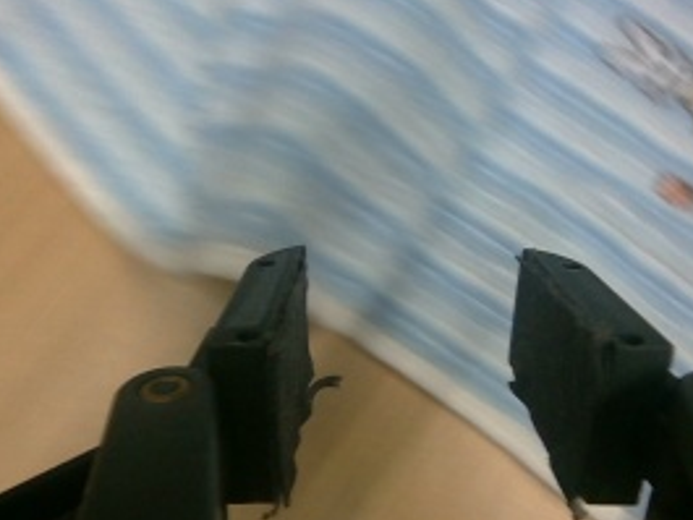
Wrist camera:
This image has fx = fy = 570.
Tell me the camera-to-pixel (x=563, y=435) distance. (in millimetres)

84 millimetres

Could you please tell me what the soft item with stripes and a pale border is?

A piece of cloth

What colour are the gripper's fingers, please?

Black

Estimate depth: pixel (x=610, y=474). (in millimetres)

77 millimetres

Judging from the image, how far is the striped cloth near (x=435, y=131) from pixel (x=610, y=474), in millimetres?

136 millimetres

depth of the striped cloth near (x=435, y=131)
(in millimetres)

192 millimetres

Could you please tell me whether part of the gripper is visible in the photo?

Yes, it is.

